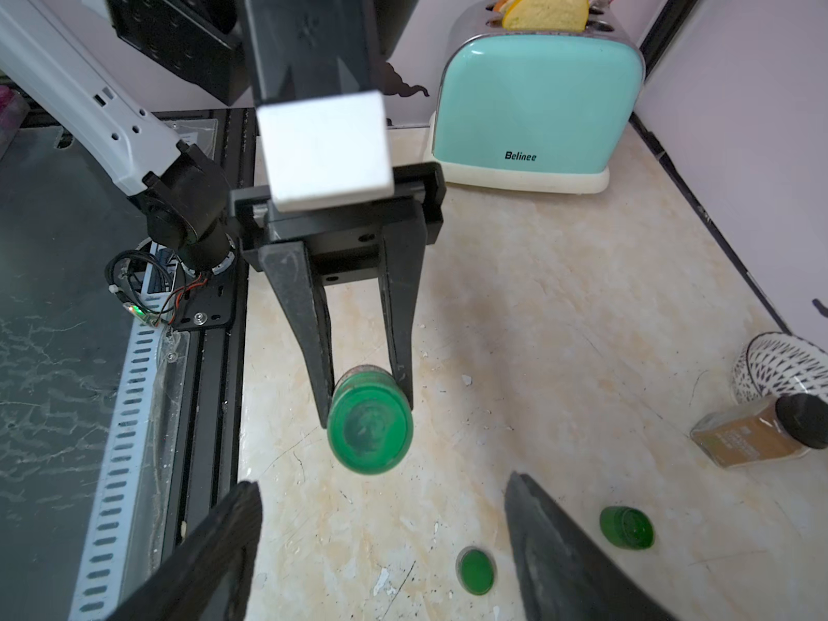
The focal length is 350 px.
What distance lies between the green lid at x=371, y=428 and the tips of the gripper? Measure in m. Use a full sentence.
The green lid at x=371, y=428 lies roughly 0.040 metres from the fingertips.
